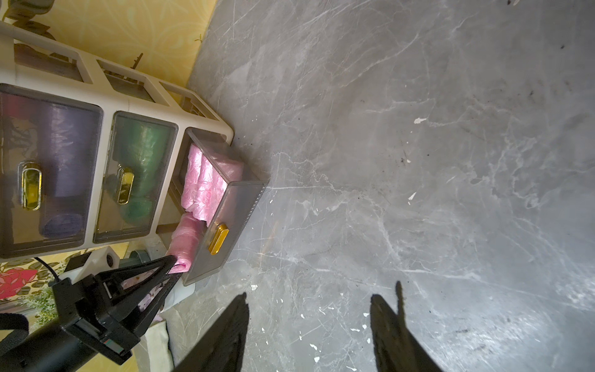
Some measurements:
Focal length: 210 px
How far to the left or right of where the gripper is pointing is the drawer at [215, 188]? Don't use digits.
one hundred twenty-nine millimetres left
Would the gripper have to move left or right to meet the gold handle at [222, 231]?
left
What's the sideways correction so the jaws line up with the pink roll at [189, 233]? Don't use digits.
one hundred seventy millimetres left
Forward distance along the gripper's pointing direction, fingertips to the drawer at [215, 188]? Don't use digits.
two hundred six millimetres
